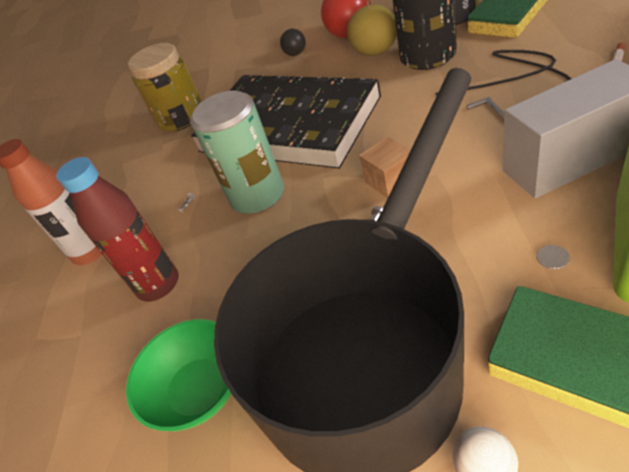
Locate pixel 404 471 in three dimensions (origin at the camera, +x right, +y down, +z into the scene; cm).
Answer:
(6.1, 16.0, 35.9)

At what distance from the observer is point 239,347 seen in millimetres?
398

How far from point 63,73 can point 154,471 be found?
0.824 m

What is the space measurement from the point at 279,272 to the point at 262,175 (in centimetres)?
15.4

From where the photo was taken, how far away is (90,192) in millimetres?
435

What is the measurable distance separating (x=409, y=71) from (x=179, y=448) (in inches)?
21.14

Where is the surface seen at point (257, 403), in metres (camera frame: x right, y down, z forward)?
(-0.044, 0.130, 0.407)

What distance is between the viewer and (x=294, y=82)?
27.43 inches

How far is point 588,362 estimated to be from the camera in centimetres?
36.3

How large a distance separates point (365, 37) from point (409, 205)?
0.389 meters

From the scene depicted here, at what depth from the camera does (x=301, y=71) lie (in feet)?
2.512

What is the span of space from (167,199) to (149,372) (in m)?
0.251

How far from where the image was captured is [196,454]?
0.408 meters

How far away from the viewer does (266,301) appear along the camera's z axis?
429 millimetres

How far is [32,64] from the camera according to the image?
103.4 centimetres

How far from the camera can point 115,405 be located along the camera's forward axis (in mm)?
454

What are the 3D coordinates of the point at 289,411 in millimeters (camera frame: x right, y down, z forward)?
(-19, 138, 410)

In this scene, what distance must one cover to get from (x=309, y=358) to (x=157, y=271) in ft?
0.587
